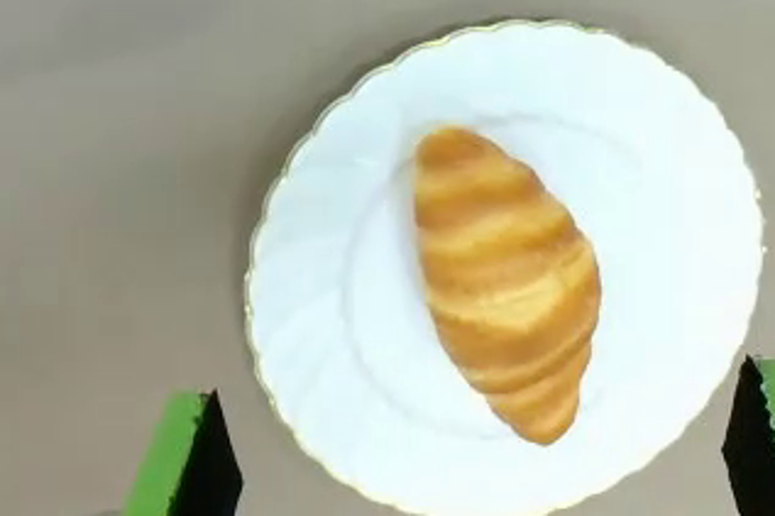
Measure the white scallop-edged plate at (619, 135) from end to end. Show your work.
True size ≈ 22.2 cm
Edge pixels: (333, 473), (675, 69)
Size in pixels = √((675 - 333)² + (473 - 69)²) = 529 px
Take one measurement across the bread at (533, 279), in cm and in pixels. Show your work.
True size ≈ 6.6 cm
Edge pixels: (429, 297), (597, 268)
Size in pixels = √((597 - 429)² + (297 - 268)²) = 170 px
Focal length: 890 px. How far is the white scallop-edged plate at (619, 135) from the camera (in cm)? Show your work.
Depth = focal length × true size / size in pixels = 890 × 22.2 / 529 = 37.3 cm
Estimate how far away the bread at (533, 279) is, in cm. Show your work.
Depth = focal length × true size / size in pixels = 890 × 6.6 / 170 = 34.6 cm
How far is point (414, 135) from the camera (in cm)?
33.7
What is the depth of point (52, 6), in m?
0.313
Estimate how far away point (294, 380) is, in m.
0.355
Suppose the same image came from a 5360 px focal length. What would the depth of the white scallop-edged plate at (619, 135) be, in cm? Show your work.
Depth = focal length × true size / size in pixels = 5360 × 22.2 / 529 = 224.9 cm
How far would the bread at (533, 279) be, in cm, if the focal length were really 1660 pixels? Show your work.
Depth = focal length × true size / size in pixels = 1660 × 6.6 / 170 = 64.4 cm
